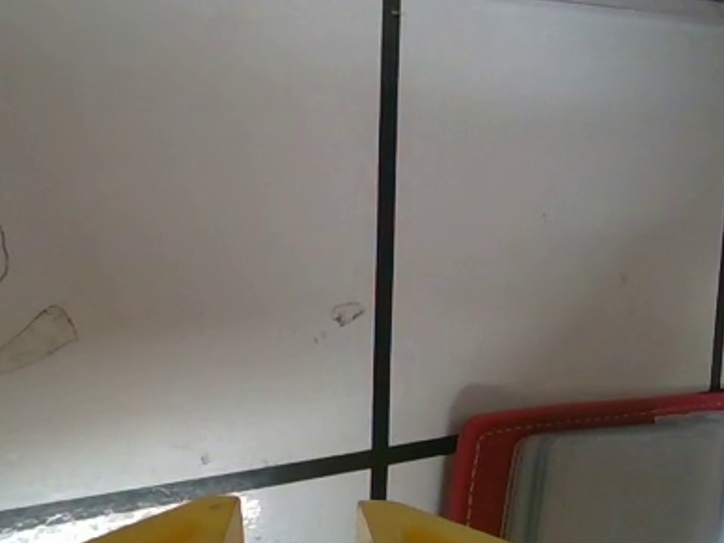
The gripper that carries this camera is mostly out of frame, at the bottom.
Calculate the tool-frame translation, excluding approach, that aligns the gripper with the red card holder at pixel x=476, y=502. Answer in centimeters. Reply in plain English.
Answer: Aligning the claw with the red card holder at pixel x=476, y=502 in gripper coordinates takes 3.7 centimetres to the right and 3.9 centimetres down.
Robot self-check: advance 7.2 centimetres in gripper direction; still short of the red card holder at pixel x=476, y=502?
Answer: No
